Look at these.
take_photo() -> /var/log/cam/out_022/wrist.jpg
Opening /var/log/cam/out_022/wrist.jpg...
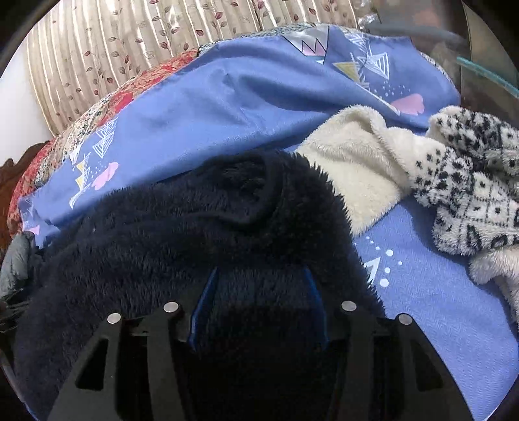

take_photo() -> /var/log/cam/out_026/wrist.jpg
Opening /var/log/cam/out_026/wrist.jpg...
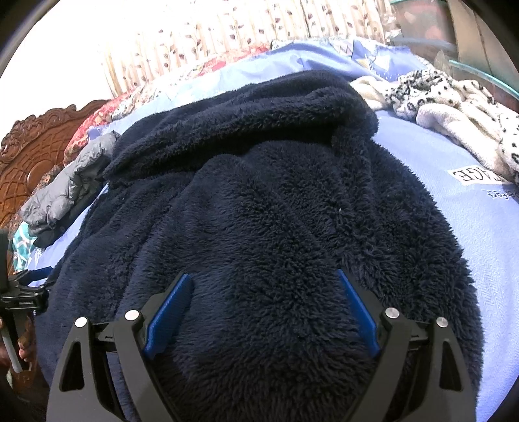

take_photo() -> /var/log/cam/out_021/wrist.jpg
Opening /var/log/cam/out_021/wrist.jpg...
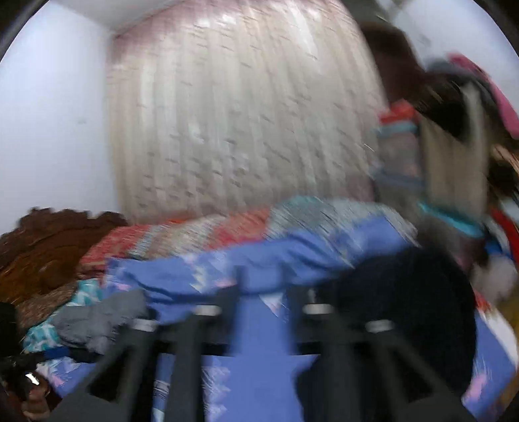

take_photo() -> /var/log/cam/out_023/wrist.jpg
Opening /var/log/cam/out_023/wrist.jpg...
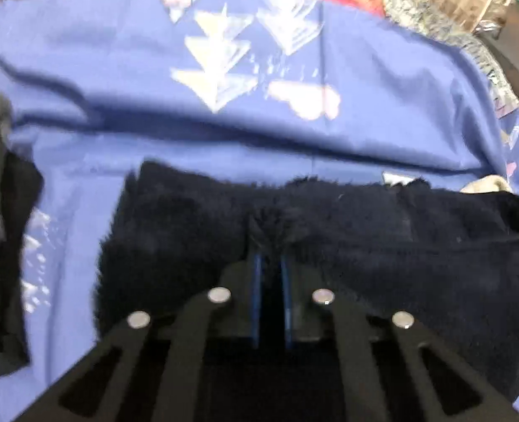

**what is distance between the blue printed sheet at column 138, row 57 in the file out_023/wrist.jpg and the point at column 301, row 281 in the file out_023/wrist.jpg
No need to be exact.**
approx. 26 cm

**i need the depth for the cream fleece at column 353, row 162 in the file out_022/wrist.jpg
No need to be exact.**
approx. 18 cm

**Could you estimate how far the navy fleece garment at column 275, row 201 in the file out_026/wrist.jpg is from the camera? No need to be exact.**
approx. 13 cm

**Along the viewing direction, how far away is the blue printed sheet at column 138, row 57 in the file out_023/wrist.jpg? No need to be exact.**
approx. 22 cm

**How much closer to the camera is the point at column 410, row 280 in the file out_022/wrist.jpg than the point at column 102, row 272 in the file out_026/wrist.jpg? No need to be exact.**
2 cm

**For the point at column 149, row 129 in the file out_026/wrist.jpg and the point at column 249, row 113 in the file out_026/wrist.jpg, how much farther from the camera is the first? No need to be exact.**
approx. 10 cm

